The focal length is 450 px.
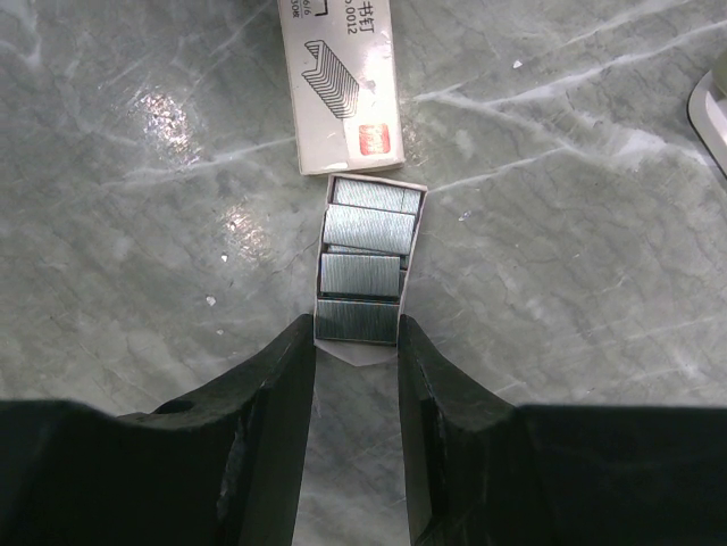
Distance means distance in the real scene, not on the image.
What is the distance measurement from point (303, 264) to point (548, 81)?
0.098 meters

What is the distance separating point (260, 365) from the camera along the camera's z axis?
99 mm

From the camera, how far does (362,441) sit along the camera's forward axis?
159mm

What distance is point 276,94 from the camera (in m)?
0.142

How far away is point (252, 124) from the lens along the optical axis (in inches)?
5.64

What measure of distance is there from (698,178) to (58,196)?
211 mm

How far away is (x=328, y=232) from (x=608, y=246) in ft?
0.305

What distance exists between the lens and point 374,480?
0.161 m

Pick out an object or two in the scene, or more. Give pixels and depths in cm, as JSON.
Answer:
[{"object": "staples", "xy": [366, 228], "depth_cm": 14.2}, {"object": "open paper tray", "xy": [354, 355], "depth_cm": 15.1}, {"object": "white box sleeve", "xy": [339, 85], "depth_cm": 12.8}]

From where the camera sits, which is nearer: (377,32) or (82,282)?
(377,32)

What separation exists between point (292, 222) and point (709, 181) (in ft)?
0.452

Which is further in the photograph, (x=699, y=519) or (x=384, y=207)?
(x=384, y=207)

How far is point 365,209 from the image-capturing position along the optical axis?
0.464 feet

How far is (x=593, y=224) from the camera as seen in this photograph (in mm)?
148

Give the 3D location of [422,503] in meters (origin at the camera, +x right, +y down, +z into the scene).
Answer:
(0.007, 0.033, 0.062)

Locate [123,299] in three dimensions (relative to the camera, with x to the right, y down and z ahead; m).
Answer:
(-0.085, 0.010, 0.151)

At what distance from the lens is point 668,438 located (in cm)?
3.2
